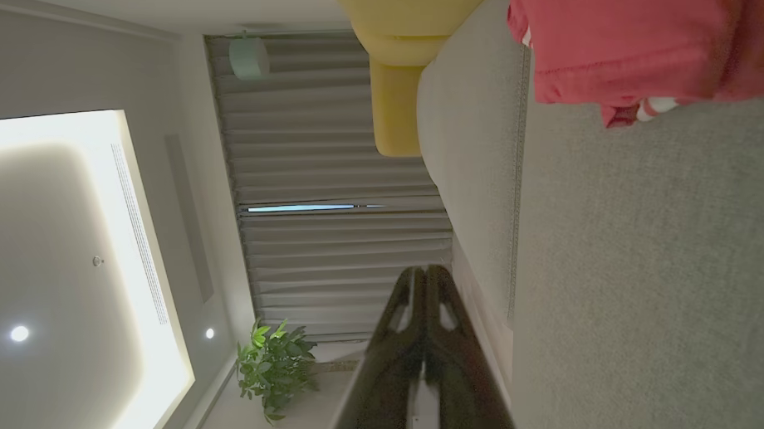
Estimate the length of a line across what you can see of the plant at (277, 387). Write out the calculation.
Actual span ≈ 72.7 cm
Edges: (274, 331), (279, 419)
Span in pixels = sqrt((279 - 274)^2 + (419 - 331)^2) = 88 px
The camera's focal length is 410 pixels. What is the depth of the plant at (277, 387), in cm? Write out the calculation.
Depth = focal length * actual span / span in pixels = 410 * 72.7 / 88 = 338.7 cm
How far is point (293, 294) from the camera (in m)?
4.131
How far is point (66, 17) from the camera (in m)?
2.076
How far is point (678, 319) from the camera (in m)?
0.165
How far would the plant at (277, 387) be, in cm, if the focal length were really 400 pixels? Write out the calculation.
Depth = focal length * actual span / span in pixels = 400 * 72.7 / 88 = 330.5 cm
